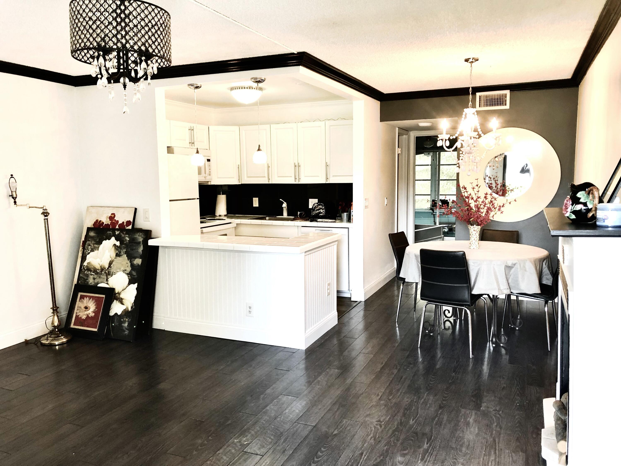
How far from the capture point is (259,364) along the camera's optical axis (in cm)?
385

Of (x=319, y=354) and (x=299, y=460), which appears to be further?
(x=319, y=354)

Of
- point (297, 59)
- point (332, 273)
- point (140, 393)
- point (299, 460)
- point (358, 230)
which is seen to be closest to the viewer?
point (299, 460)

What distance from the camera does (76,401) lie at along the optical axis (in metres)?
3.22

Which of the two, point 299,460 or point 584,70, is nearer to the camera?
point 299,460

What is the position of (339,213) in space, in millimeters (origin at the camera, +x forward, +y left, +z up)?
(6609, -399, 264)

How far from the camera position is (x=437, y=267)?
4.07 meters

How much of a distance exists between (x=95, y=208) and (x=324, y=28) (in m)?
3.05

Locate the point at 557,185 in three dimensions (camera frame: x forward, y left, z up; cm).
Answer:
(548, -283, 55)

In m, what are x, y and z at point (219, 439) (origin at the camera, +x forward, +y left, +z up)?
(2.73, 0.52, -1.18)

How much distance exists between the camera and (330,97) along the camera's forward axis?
20.2 ft

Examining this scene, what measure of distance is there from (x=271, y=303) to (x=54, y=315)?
2.07 m

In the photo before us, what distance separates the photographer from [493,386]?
3.39 metres

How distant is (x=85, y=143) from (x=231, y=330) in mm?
2456

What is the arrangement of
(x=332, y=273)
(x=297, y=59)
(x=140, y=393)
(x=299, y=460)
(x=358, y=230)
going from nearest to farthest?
(x=299, y=460), (x=140, y=393), (x=297, y=59), (x=332, y=273), (x=358, y=230)

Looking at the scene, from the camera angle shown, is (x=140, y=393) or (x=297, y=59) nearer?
(x=140, y=393)

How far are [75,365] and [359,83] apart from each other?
3.88 meters

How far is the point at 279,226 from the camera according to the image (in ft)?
20.7

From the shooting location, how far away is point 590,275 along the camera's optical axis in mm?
1909

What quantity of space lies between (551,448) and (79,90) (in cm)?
499

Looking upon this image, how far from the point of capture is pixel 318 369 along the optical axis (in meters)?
3.73

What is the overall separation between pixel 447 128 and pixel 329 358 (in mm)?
3955

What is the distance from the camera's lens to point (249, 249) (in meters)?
4.20
